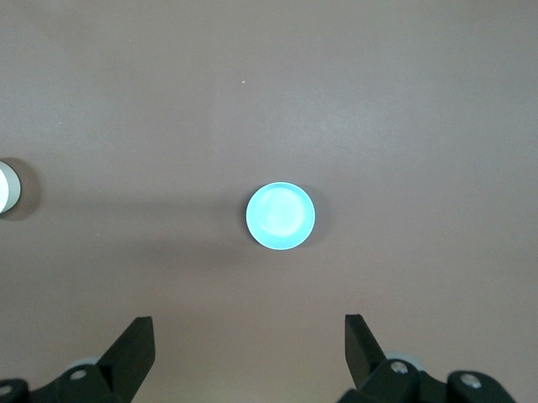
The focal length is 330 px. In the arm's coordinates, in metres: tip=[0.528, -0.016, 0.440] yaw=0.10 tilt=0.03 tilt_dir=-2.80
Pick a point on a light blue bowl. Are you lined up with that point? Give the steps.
Light blue bowl: at (281, 214)
Spot straight below the gripper: (270, 205)
Error right in the image ≈ 0.018 m
Error up in the image ≈ -0.018 m
Image right, in the arm's axes = (cos(yaw), sin(yaw)) = (cos(0.10), sin(0.10)) = (0.995, 0.100)
Image up, in the arm's axes = (-sin(yaw), cos(yaw)) = (-0.100, 0.995)
Move = error right * image right + error up * image up = 0.018 * (0.995, 0.100) + (-0.018) * (-0.100, 0.995) = (0.020, -0.016) m
New position = tip + move = (0.528, -0.016) + (0.020, -0.016) = (0.548, -0.032) m
Length of the move = sqrt(0.020^2 + (-0.016)^2) = 0.026 m
Lined up (within 0.02 m)? 0.026 >= 0.02, so no
